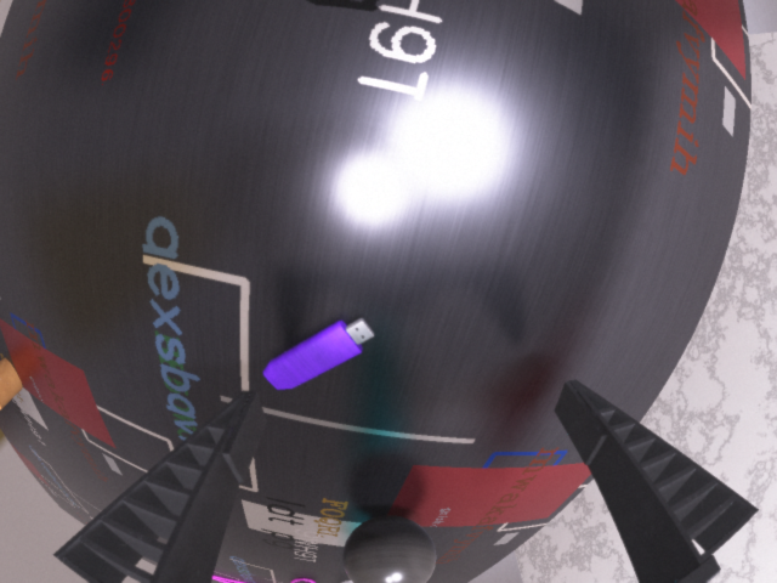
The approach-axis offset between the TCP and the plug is 18 mm.
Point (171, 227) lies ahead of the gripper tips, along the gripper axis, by 23 mm.
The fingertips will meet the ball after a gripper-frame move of 9 mm to the left, 102 mm down and 12 mm back.
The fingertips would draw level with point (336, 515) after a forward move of 23 mm.
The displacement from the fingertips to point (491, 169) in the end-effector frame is 24 mm to the right, 74 mm up and 24 mm forward.
